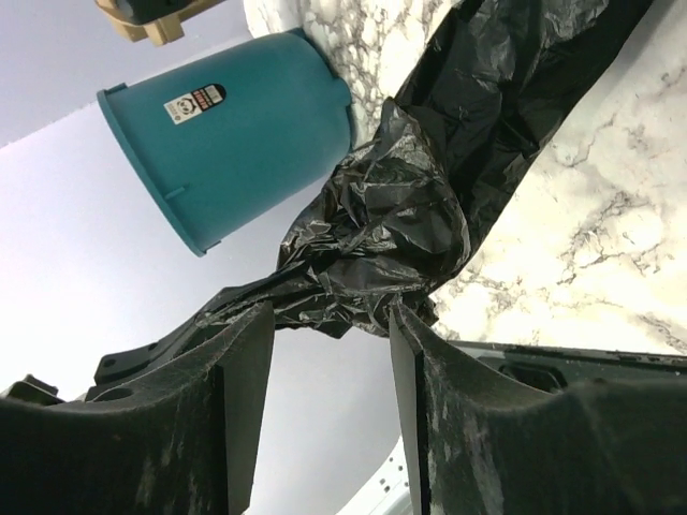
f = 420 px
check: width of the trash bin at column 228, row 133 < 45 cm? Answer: Yes.
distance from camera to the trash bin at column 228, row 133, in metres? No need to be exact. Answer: 0.49 m.
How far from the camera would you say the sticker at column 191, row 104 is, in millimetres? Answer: 482 mm.
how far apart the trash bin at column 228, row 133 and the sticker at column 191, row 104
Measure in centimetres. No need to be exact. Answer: 5 cm.
